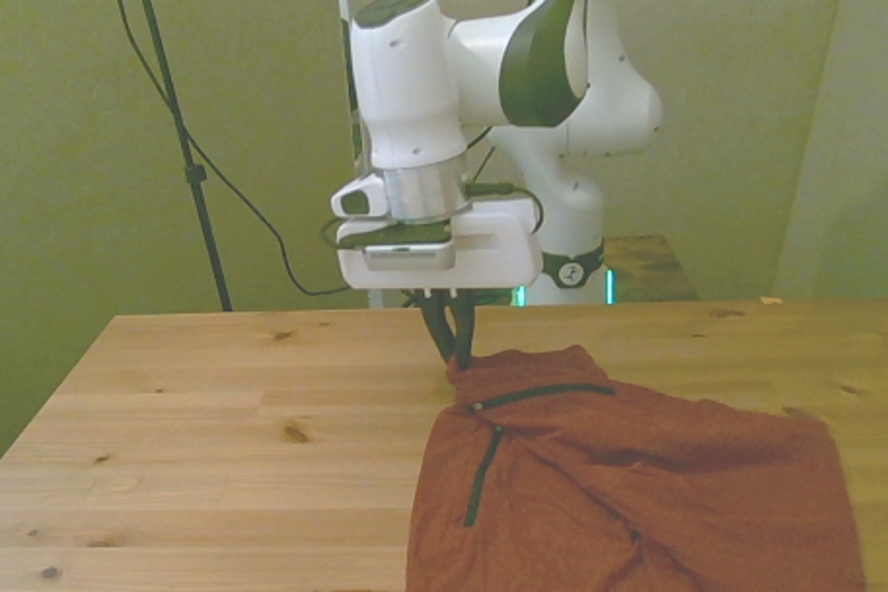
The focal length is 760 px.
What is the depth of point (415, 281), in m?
0.738
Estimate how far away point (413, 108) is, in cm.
62.4
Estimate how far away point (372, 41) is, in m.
0.607
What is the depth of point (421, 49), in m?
0.608
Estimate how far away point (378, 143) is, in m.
0.657
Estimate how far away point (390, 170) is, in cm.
65.7
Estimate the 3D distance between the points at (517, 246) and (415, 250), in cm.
10.0
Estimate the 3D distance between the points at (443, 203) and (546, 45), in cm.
15.5
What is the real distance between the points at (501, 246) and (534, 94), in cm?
13.2
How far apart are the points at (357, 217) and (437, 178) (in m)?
0.098
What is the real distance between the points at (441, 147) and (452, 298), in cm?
15.3
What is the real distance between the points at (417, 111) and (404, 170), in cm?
5.0
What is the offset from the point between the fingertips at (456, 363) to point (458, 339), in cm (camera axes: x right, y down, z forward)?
0.2, -2.3, -2.9
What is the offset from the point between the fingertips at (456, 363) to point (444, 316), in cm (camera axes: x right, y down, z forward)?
-1.2, -4.7, -2.9
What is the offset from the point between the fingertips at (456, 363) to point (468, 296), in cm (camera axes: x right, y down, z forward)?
1.1, -6.5, -4.1
